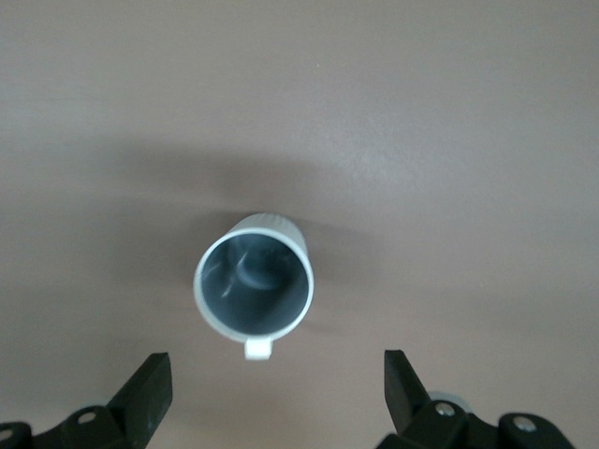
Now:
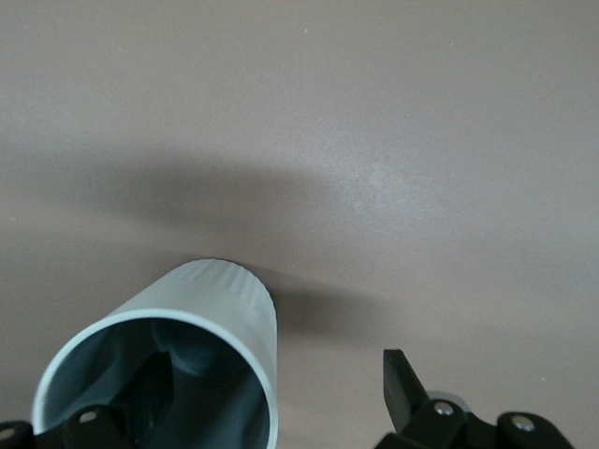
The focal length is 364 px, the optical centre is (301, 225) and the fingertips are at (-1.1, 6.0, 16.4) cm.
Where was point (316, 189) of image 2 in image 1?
[328, 166]
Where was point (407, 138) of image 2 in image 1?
[385, 131]
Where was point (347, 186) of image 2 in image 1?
[348, 163]
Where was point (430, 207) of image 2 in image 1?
[402, 174]
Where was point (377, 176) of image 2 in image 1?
[367, 156]
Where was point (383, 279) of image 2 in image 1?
[375, 221]
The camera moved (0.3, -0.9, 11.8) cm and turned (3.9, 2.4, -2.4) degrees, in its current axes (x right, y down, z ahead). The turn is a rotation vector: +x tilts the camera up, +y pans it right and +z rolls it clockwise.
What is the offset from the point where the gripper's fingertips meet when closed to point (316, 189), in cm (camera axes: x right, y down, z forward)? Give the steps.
Match in image 1: (328, 166)
Lens distortion: small
Corrected for the turn = (328, 166) rotated by (-3.9, -2.4, 2.4) degrees = (314, 192)
Parallax in y = 192 - 189 = 3 px, too small to triangulate
Estimated depth ≈ 20.0 cm
Right of the camera = (x - centre x) · depth / focal length = (316 - 301) · 20.0 / 364 = 0.8 cm
Down from the camera = (y - centre y) · depth / focal length = (189 - 225) · 20.0 / 364 = -2.0 cm
From the fingertips = (right, down, depth) - fingertips = (0.8, -2.0, 20.0) - (-1.1, 6.0, 16.4) = (1.9, -8.0, 3.6) cm
Would closing now pinch that exact spot? no
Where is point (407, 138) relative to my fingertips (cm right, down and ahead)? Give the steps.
Match in image 1: (385, 131)
Lens distortion: small
Corrected for the turn = (385, 131) rotated by (-3.9, -2.4, 2.4) degrees = (371, 161)
Parallax in x = 371 - 407 = -36 px
Pixels from centre = 371 - 301 = 70 px
Depth = (focal length · move right - pixels from centre · move ahead) / parallax = (364 · 0.3 - 70 · 11.8) / (-36) = (109.2 - 826) / (-36) = -716.8 / (-36) = 19.9 cm
Right of the camera = (x - centre x) · depth / focal length = (407 - 301) · 19.9 / 364 = 5.8 cm
Down from the camera = (y - centre y) · depth / focal length = (138 - 225) · 19.9 / 364 = -4.8 cm
From the fingertips = (right, down, depth) - fingertips = (5.8, -4.8, 19.9) - (-1.1, 6.0, 16.4) = (6.9, -10.8, 3.5) cm
Would closing now pinch that exact spot? no
